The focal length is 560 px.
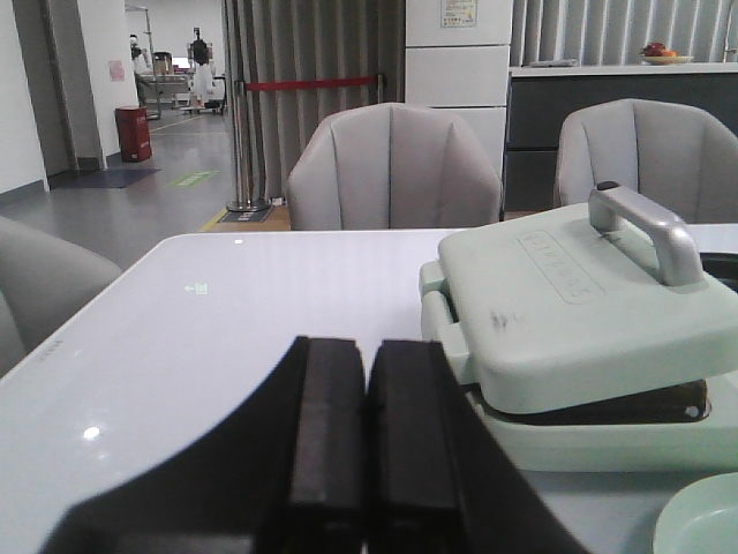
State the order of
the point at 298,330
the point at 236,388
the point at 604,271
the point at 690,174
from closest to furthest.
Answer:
the point at 604,271
the point at 236,388
the point at 298,330
the point at 690,174

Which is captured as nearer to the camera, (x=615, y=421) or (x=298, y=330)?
(x=615, y=421)

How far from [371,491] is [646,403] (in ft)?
1.101

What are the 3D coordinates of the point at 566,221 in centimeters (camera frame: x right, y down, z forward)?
(17.6, -2.7, 50.8)

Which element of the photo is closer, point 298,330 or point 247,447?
point 247,447

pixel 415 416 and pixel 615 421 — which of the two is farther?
pixel 615 421

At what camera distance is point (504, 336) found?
363mm

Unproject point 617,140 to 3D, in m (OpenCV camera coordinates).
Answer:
(0.591, -0.265, 1.360)

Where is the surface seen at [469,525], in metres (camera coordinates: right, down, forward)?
(0.012, 0.032, 0.067)

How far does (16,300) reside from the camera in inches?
27.10

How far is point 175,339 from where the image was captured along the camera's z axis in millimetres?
593

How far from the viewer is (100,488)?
0.387 meters

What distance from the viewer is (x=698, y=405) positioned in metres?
0.355

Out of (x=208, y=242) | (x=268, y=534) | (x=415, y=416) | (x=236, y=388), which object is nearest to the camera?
(x=268, y=534)

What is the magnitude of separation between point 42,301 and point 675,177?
4.335 ft

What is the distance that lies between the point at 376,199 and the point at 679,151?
72.5 centimetres

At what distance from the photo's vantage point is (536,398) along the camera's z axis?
0.332 metres

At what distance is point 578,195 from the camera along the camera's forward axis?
128.7cm

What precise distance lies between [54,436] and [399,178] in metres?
1.058

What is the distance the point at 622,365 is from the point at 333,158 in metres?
1.098

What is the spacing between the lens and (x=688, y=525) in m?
0.330

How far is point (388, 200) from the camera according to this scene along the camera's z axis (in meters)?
1.411
